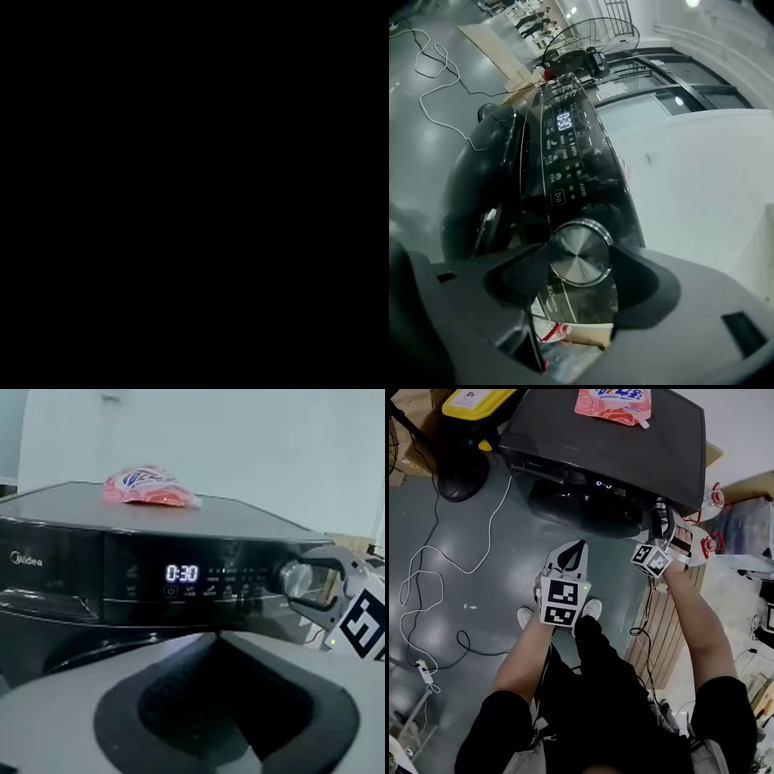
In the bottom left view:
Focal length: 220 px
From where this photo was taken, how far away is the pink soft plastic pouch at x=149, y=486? 17.0 in.
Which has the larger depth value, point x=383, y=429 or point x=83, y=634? Point x=383, y=429.
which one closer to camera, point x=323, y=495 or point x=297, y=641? Point x=297, y=641.
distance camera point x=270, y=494 40.4 in.
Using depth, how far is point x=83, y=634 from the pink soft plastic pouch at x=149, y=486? 12.2 in.
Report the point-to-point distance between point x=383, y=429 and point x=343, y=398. 19.5 in.
